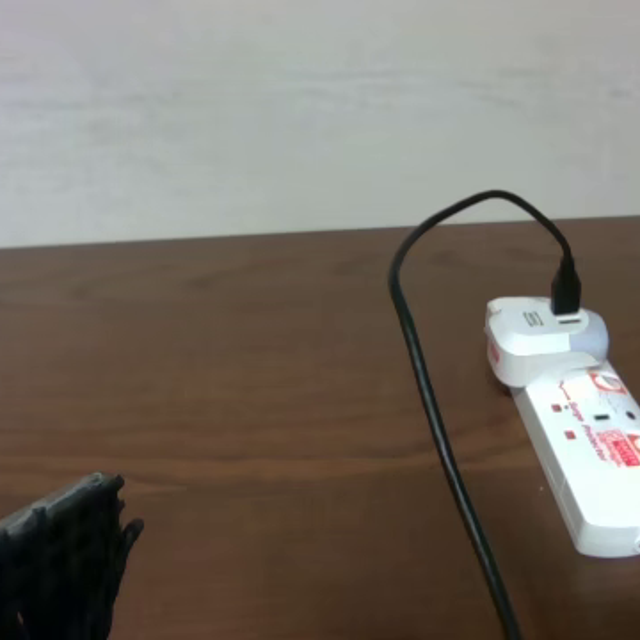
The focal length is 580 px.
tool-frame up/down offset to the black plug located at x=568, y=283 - down: 5.5 cm
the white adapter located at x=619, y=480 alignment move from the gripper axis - right: 10.9 cm, down: 11.8 cm
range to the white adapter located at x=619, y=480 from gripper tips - 22.0 cm
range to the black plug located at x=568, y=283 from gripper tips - 28.0 cm
